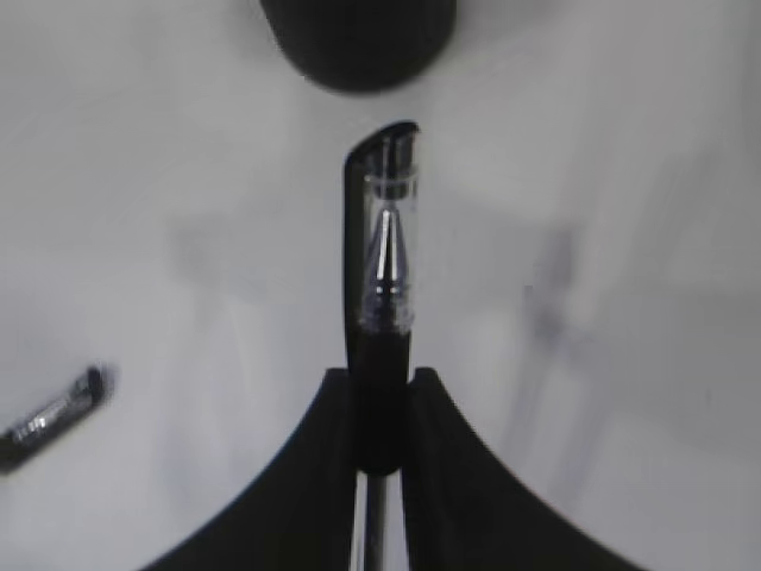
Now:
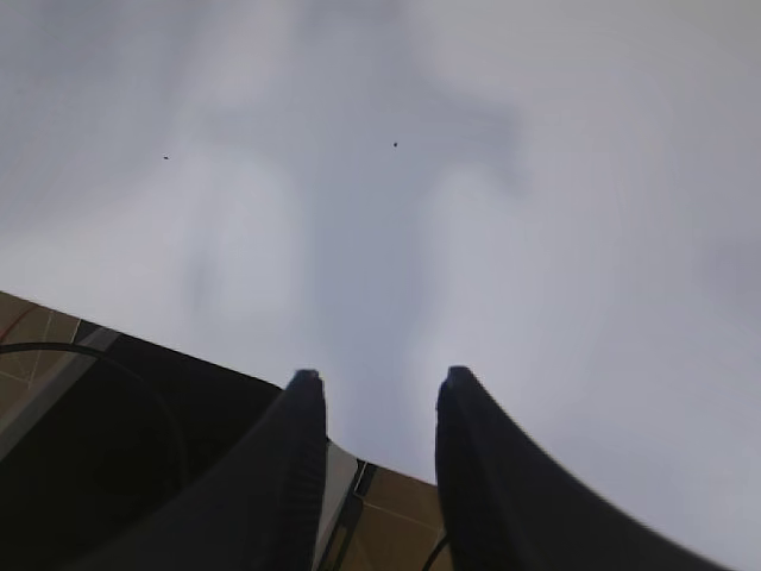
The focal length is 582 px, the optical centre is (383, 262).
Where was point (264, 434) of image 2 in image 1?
on the gripper
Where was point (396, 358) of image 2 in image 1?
out of view
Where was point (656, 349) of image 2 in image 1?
out of view
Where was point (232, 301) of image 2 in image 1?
out of view
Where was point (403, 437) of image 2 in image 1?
out of view
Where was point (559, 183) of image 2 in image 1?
out of view
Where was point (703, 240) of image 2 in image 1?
out of view
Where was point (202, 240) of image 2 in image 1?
out of view
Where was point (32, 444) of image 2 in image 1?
out of view
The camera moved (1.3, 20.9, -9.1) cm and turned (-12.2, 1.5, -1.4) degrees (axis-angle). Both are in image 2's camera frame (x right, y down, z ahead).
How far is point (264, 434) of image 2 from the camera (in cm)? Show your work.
Same point in image 1: it moves with the camera, so can't triangulate
Depth ≈ 9.0 cm
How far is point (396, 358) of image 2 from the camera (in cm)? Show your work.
Same point in image 1: out of view, so can't triangulate
Depth ≈ 33.3 cm
